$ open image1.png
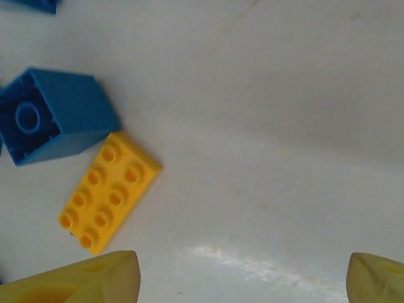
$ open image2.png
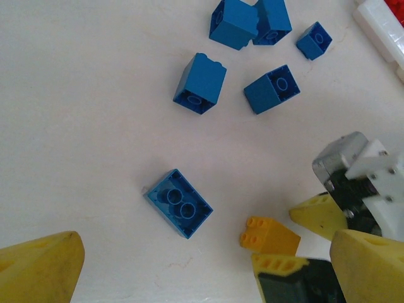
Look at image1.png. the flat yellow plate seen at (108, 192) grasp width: 1.2 inches
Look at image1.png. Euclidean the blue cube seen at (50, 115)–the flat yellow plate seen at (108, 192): 1.9 inches
